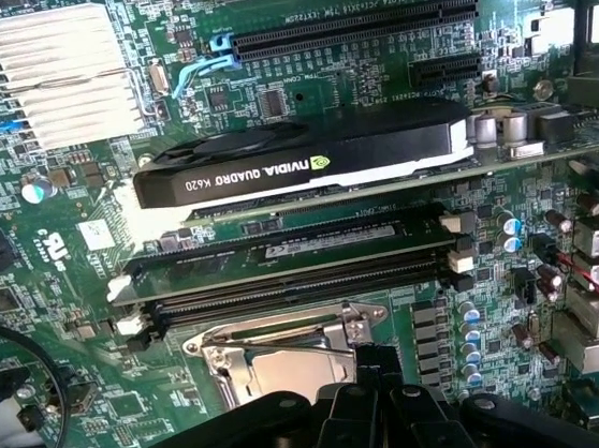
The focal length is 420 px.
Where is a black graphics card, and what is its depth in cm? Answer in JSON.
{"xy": [349, 146], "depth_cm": 10.4}
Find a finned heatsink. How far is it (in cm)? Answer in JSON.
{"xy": [66, 81], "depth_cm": 14.8}
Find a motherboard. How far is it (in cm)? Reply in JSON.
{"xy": [130, 68], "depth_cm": 15.5}
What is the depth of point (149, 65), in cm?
15.4
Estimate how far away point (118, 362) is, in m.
0.210
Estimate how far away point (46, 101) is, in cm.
15.0
